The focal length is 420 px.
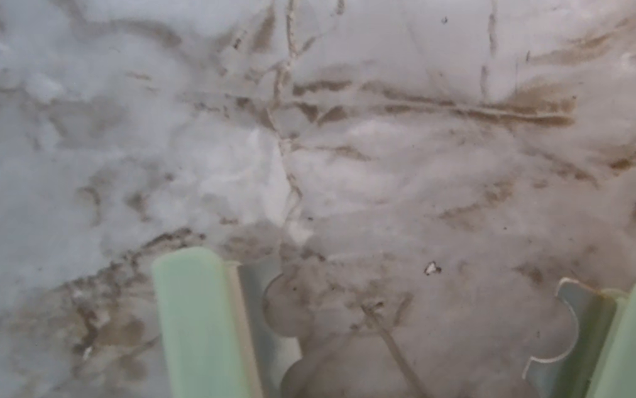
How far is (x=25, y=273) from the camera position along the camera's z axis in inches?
5.19

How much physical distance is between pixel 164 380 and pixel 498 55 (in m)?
0.122

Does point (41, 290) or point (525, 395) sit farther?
point (41, 290)

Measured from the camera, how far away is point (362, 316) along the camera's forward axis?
106 mm

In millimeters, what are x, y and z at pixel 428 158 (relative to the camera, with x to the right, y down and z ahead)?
(31, -10, 114)

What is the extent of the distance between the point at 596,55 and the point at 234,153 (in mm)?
106

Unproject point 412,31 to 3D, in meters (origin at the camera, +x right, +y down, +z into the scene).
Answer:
(0.029, -0.045, 0.125)

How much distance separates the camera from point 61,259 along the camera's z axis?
0.130 meters

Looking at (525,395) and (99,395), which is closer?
(525,395)

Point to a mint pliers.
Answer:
(225,388)

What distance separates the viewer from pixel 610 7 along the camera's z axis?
0.372ft

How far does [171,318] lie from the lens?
0.299 ft

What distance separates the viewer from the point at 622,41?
0.110 meters

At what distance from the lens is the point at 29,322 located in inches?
5.02

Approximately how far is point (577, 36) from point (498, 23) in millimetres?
23

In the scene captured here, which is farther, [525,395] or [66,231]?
[66,231]

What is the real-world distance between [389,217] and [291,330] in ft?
0.123

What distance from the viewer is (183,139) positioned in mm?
132
